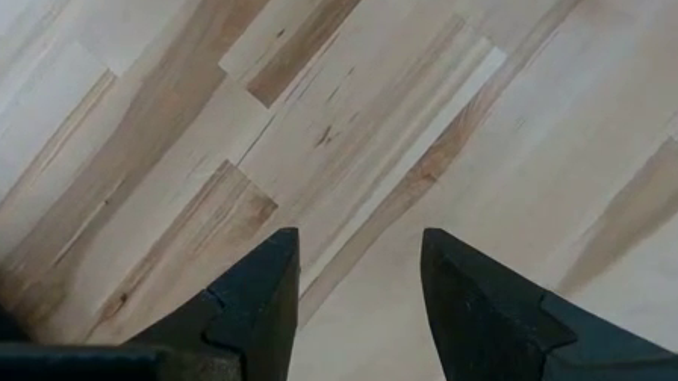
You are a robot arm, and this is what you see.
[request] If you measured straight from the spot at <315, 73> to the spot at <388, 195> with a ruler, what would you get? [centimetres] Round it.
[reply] around 8 cm
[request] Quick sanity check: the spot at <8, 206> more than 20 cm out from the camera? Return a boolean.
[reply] true
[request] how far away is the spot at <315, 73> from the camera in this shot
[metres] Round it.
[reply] around 0.29 m
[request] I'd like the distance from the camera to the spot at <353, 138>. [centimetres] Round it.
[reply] around 29 cm
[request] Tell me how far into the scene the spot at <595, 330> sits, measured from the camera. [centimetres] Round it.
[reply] around 7 cm
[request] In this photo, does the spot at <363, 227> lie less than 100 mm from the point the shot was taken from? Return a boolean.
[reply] false
